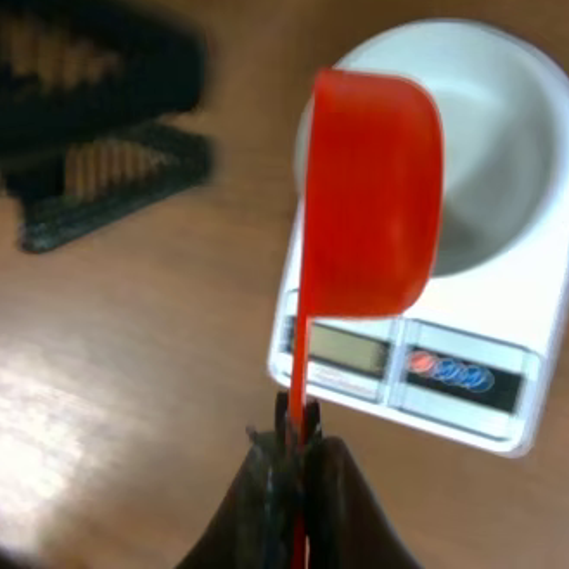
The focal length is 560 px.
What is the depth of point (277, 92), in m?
0.38
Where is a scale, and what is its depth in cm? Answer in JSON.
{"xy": [443, 369], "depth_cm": 31.7}
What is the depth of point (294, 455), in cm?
8.5
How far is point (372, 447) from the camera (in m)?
0.35
